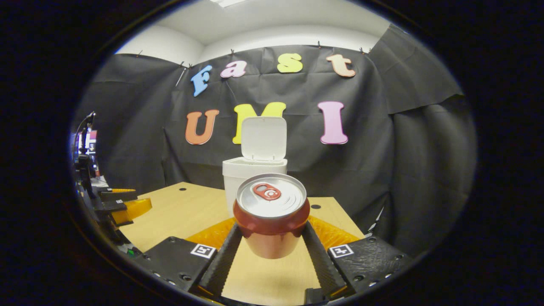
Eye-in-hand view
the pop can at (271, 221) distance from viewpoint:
9.2 cm
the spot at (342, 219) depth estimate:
49.4 cm
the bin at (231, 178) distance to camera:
39.9 cm
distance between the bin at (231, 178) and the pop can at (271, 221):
33.2 cm
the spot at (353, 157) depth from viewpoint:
71.7 cm
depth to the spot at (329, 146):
73.9 cm
